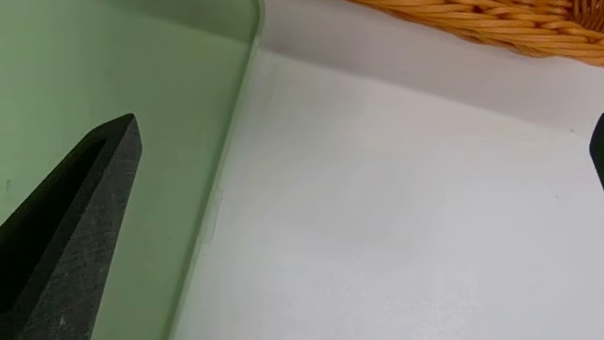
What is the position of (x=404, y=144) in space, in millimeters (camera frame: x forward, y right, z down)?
(343, 59, -15)

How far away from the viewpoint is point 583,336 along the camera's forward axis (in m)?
0.335

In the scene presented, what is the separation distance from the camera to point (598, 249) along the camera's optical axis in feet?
1.129

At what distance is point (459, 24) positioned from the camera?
265 millimetres

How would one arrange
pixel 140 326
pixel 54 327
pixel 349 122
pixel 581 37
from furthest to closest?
pixel 349 122 → pixel 140 326 → pixel 581 37 → pixel 54 327

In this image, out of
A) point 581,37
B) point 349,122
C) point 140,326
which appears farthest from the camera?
point 349,122

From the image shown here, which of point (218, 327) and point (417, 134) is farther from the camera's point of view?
point (417, 134)

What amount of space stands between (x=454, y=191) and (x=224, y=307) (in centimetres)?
14.5

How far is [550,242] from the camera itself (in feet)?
1.122

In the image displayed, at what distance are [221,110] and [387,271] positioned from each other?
129 mm

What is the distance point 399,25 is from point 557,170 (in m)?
0.128

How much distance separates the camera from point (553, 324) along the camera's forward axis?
0.335 metres

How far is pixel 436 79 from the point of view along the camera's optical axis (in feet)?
1.149

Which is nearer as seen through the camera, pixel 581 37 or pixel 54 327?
pixel 54 327

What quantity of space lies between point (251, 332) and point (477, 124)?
0.578ft

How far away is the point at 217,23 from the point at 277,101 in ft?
0.187

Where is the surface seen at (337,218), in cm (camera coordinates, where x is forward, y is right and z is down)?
(33.2, 2.0, 2.7)

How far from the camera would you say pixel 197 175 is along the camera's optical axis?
1.074 ft

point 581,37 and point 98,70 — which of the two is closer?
point 581,37

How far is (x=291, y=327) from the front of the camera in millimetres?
322

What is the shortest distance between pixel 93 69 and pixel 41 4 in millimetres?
48

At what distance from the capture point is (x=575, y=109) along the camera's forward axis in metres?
0.356

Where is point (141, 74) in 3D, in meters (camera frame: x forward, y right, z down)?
(0.332, -0.090, -0.054)
